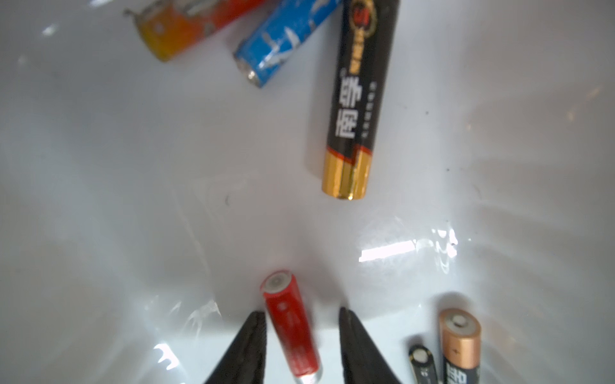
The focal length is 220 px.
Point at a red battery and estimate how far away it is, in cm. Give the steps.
Position in the image: (278, 288)
Opposite edges: (276, 333), (308, 323)
Apparent span = sqrt((308 - 276)**2 + (333 - 323)**2) = 34 px
Physical span ~ 1.3 cm
Depth = focal length * physical span / apparent span = 220 * 1.3 / 34 = 8.4 cm
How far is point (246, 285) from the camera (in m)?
0.088
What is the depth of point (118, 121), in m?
0.067
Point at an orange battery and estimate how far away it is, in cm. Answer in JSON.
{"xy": [174, 24], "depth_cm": 5.4}
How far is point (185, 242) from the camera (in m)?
0.081
